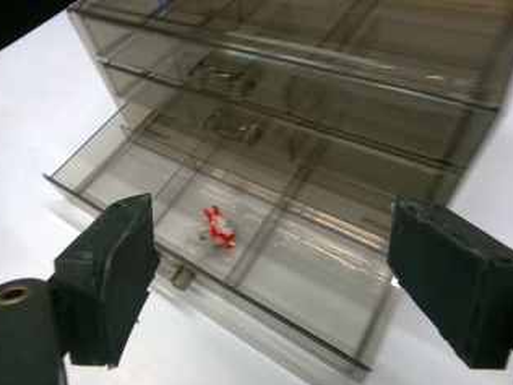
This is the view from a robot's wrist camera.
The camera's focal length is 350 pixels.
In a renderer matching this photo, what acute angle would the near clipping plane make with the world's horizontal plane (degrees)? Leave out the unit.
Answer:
37
